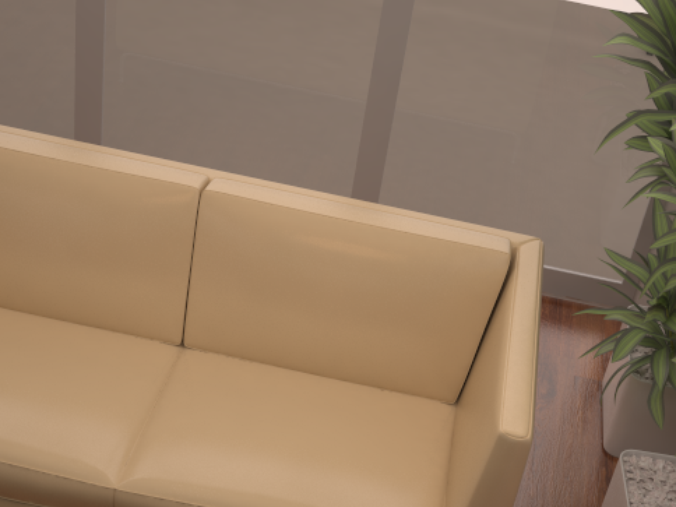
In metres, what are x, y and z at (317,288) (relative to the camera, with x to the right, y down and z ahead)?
(-0.05, 0.09, 3.16)

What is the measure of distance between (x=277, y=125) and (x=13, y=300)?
1.36 m

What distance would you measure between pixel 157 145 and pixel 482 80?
1190 millimetres

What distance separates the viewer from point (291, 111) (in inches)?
170

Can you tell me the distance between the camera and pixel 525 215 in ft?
14.3

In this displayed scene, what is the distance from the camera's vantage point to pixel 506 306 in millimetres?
3002

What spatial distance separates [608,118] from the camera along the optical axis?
414 centimetres

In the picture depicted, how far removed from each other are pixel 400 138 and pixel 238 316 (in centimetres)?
130

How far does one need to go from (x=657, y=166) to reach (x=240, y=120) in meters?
1.49

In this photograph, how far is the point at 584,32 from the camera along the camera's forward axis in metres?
4.01

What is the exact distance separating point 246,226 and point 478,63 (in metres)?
1.32

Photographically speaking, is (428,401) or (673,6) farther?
(428,401)

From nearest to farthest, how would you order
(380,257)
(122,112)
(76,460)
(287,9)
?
(76,460) → (380,257) → (287,9) → (122,112)

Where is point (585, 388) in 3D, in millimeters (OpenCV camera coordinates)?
(827, 451, 4076)

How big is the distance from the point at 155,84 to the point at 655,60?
66.5 inches

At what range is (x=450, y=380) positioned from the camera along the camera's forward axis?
3229 millimetres

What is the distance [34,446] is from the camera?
2861 mm

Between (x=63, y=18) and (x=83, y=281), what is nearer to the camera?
(x=83, y=281)

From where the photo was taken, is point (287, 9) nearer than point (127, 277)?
No

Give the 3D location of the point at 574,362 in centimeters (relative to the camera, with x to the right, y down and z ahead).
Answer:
(81, 37, 419)

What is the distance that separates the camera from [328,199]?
327 centimetres

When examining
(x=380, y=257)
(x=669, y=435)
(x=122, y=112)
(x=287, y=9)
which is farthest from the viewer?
(x=122, y=112)

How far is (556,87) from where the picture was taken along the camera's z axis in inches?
162
